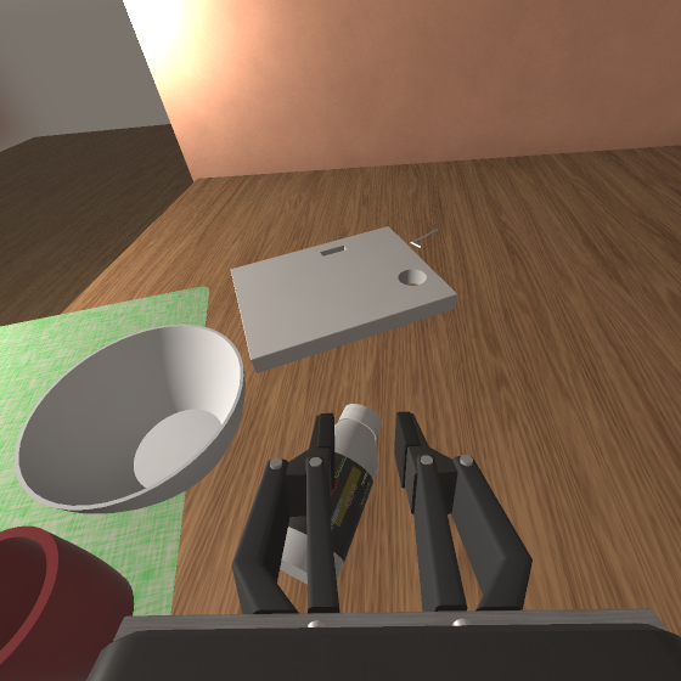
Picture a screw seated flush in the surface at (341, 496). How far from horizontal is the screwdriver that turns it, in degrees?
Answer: around 56°
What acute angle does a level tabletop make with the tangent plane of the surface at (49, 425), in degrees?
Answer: around 73°
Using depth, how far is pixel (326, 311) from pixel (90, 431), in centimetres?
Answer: around 22.0cm
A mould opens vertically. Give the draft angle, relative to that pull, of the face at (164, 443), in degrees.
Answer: around 90°
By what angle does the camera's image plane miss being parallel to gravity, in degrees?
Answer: around 45°
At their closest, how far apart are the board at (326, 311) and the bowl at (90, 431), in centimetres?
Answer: around 3.4cm
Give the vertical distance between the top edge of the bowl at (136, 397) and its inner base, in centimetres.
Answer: around 6.7cm
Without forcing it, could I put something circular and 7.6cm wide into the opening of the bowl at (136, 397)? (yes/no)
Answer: yes
